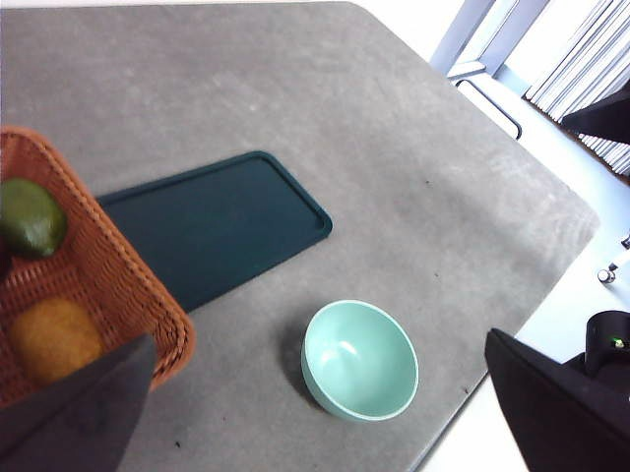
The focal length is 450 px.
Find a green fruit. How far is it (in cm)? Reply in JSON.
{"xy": [30, 217], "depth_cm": 37.8}
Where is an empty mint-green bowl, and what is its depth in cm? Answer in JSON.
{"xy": [358, 360], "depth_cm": 47.4}
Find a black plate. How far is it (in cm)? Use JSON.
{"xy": [212, 223], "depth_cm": 52.0}
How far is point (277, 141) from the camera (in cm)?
66.7
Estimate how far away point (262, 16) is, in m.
0.89
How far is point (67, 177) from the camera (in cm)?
41.7
